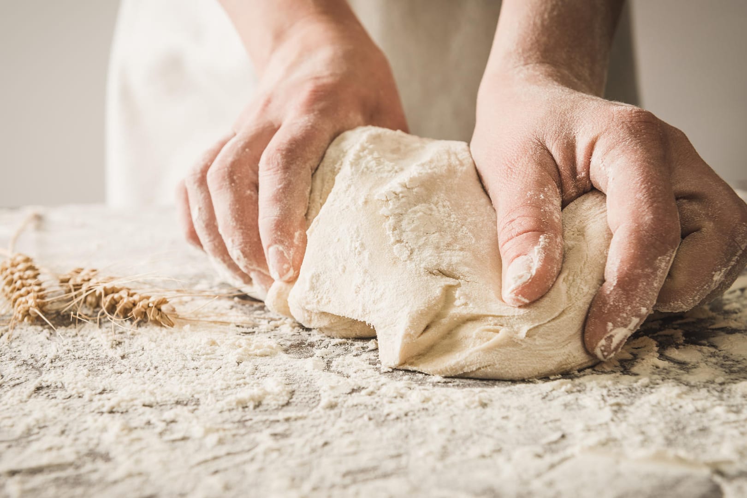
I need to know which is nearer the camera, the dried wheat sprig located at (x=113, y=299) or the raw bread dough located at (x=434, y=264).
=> the raw bread dough
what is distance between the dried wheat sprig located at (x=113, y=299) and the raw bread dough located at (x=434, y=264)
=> 21.3 cm
